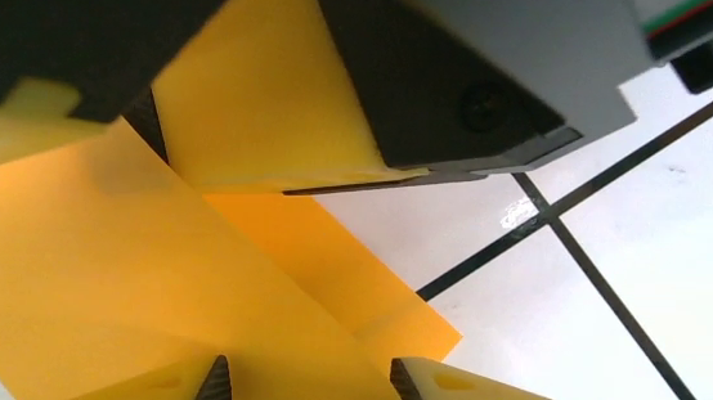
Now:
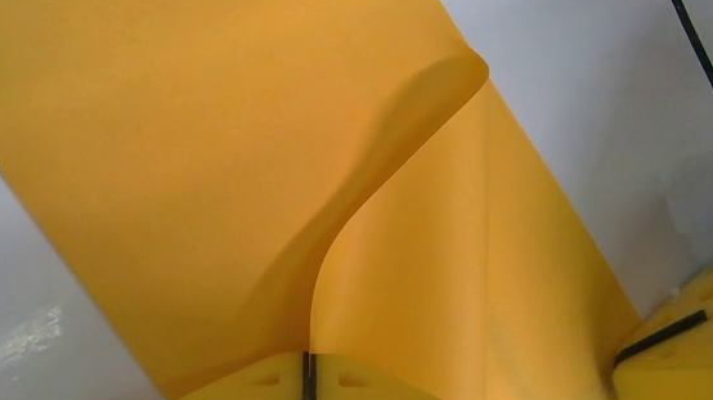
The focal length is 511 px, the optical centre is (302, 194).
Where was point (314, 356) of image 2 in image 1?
on the gripper
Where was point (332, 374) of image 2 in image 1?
on the gripper
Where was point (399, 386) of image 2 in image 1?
on the gripper
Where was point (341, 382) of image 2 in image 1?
on the gripper
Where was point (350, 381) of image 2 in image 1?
on the gripper
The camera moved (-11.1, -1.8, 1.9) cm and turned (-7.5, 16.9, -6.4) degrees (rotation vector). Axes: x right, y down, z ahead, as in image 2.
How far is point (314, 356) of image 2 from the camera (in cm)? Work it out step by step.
In image 1: it moves with the camera, so can't triangulate
Depth ≈ 8.9 cm
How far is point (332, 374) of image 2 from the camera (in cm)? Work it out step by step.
In image 1: it moves with the camera, so can't triangulate
Depth ≈ 8.1 cm
